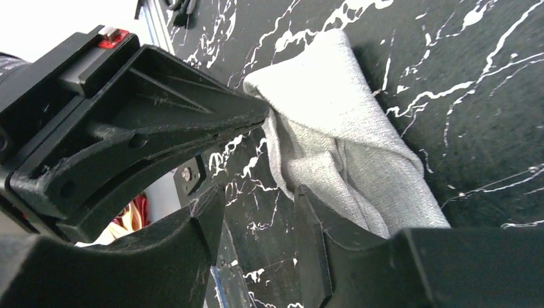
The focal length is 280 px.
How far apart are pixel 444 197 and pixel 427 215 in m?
0.01

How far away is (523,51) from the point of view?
11.0 cm

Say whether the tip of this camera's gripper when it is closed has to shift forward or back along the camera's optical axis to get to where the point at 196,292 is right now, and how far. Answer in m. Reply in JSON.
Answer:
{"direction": "back", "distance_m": 0.061}

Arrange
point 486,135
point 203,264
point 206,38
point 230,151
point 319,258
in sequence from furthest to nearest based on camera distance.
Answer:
1. point 206,38
2. point 230,151
3. point 486,135
4. point 203,264
5. point 319,258

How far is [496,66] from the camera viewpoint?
11.7cm

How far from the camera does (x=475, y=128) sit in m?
0.12

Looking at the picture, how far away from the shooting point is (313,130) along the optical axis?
16.3 centimetres

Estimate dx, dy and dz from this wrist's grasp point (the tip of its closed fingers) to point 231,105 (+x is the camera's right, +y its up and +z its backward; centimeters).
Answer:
(-1.6, 4.8, -1.5)

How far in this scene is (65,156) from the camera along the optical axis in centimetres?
11.2

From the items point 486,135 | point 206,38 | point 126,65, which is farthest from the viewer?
point 206,38

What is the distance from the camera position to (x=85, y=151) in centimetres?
11.0

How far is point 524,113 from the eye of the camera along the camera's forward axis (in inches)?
4.36

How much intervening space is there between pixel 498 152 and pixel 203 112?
0.469 ft

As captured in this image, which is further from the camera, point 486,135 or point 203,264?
point 486,135

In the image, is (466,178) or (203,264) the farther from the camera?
(466,178)

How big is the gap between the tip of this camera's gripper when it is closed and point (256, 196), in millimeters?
122

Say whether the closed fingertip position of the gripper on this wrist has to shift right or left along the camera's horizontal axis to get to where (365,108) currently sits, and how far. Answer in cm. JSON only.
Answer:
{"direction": "right", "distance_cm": 5.5}

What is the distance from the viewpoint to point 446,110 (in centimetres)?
13.3

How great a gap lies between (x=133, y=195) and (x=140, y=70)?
7.0 cm

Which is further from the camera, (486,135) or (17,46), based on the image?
(17,46)

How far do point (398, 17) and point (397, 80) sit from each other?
33 mm

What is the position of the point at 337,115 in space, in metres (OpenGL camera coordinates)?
(0.034, 0.022, -0.148)

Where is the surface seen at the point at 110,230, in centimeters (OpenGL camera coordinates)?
(-36.8, -16.6, -62.7)

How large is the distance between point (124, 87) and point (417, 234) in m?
0.15

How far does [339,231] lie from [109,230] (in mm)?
690

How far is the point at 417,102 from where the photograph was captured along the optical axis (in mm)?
143

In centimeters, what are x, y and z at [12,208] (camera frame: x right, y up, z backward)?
(-10.8, -2.2, -11.5)
